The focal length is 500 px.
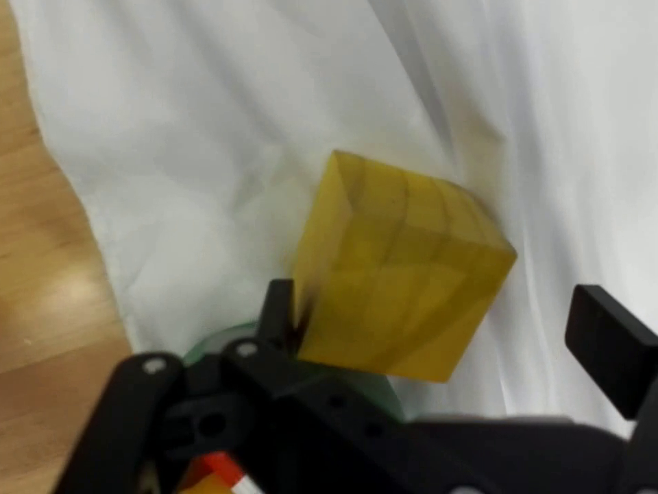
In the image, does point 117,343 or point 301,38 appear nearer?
point 301,38

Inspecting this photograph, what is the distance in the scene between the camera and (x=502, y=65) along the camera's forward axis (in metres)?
0.164

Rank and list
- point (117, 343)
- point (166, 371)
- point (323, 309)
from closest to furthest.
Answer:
point (166, 371) → point (323, 309) → point (117, 343)

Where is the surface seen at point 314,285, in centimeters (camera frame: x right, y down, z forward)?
(-0.4, 1.2, 15.1)

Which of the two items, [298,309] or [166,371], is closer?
[166,371]

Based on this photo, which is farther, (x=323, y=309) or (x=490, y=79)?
(x=490, y=79)

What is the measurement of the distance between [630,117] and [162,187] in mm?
166

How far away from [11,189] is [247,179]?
0.085 metres

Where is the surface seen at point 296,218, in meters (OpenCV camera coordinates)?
(-0.012, -0.010, 0.182)

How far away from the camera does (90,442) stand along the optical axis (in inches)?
3.37

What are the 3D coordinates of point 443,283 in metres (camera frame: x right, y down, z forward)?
(0.034, 0.011, 0.147)

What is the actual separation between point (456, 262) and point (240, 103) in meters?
0.086

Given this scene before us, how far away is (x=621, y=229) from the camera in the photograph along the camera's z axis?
0.189 m

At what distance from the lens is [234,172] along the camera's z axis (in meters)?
0.175

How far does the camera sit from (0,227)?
18.9 cm

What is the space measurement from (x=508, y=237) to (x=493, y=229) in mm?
35

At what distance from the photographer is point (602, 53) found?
0.539 ft

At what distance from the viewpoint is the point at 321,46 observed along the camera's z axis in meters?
0.160

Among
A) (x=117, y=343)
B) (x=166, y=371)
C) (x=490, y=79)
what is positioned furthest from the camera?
(x=117, y=343)

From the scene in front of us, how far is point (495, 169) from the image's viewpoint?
17.8 cm

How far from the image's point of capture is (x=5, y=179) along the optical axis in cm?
18.1

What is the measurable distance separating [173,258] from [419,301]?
0.095 m

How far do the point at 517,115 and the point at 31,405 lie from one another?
23.2 cm
